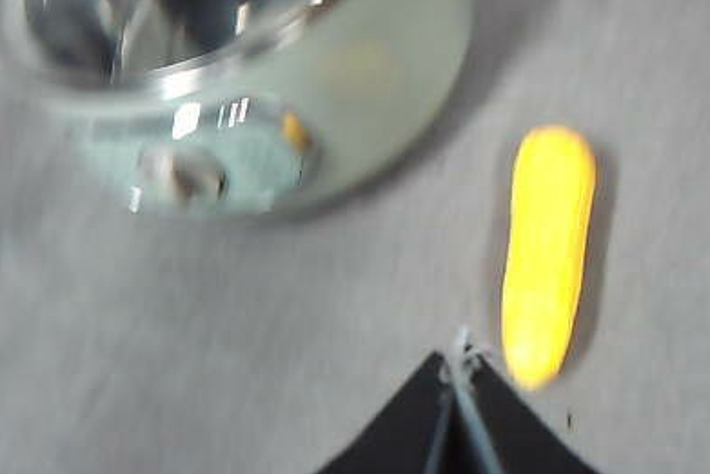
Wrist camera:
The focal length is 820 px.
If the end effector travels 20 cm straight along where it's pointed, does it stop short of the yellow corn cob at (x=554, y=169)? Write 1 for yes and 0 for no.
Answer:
1
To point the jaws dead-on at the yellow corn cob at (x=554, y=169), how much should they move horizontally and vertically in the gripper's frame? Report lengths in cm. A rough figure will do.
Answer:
right: 5 cm, down: 6 cm
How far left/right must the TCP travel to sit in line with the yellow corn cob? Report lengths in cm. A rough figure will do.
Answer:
right: 5 cm
